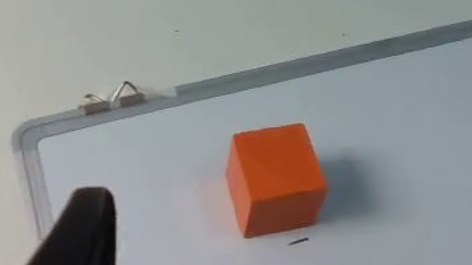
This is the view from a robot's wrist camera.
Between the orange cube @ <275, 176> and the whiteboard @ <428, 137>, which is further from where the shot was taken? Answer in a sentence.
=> Of the whiteboard @ <428, 137> and the orange cube @ <275, 176>, the more remote from the camera is the whiteboard.
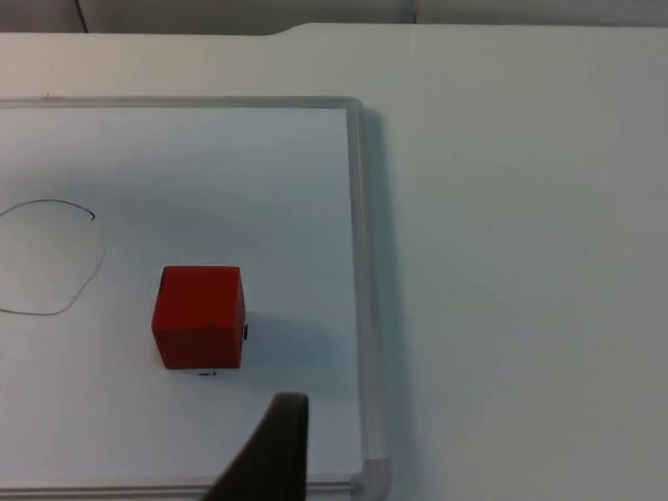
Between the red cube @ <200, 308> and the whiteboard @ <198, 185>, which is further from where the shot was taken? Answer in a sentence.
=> Of the whiteboard @ <198, 185> and the red cube @ <200, 308>, the more remote from the camera is the whiteboard.
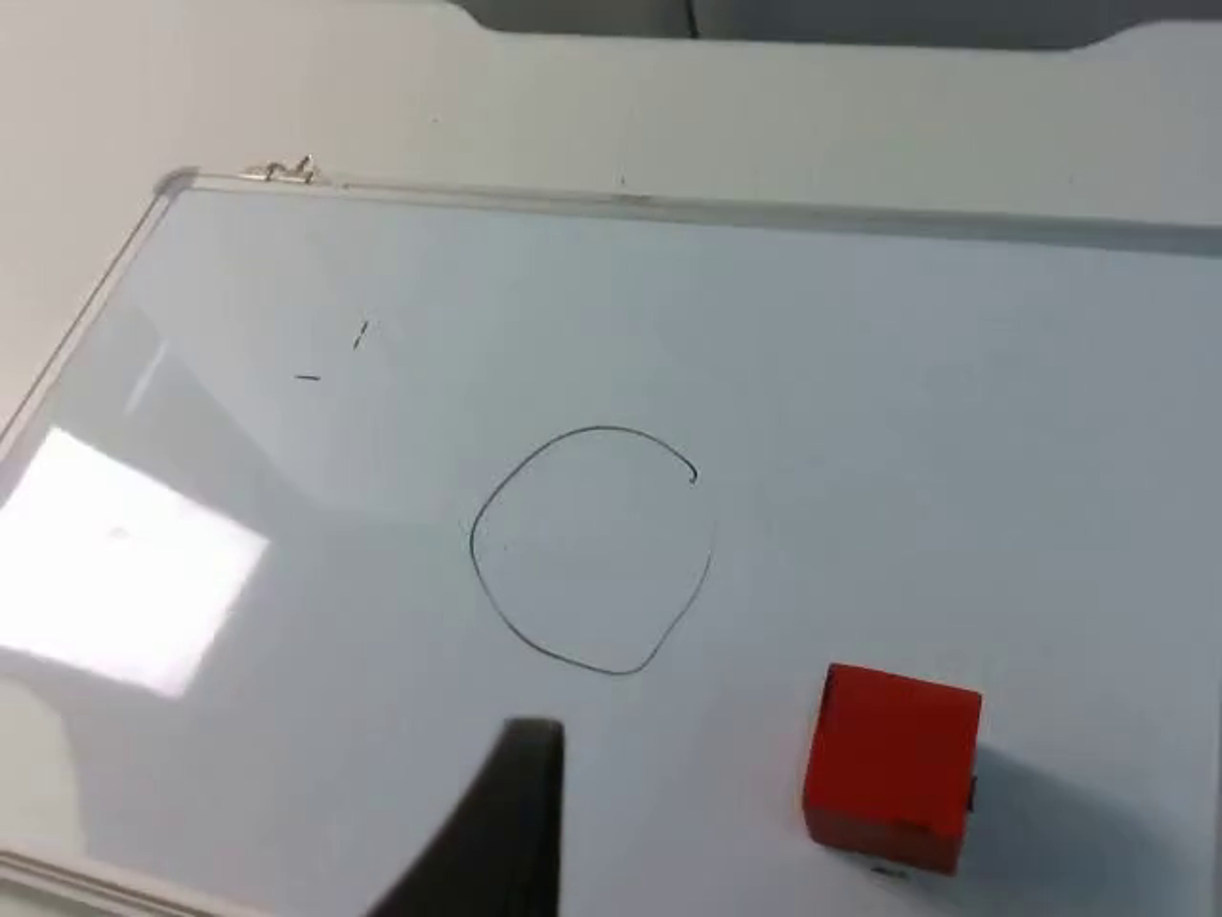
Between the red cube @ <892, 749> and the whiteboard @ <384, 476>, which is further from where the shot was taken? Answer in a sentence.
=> Of the whiteboard @ <384, 476> and the red cube @ <892, 749>, the more remote from the camera is the whiteboard.
